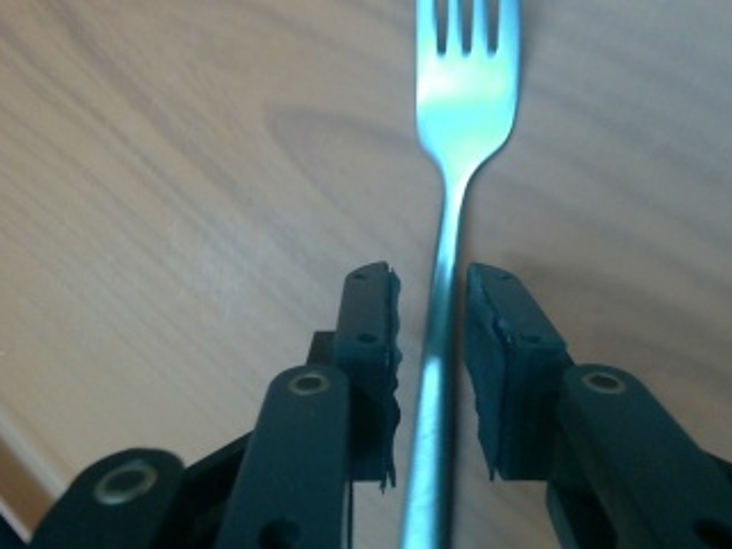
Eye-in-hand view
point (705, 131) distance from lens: 0.099 metres
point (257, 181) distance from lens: 0.139 metres
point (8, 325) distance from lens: 0.175 metres
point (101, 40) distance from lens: 0.157 metres
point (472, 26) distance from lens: 0.115 metres
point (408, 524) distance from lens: 0.122 metres
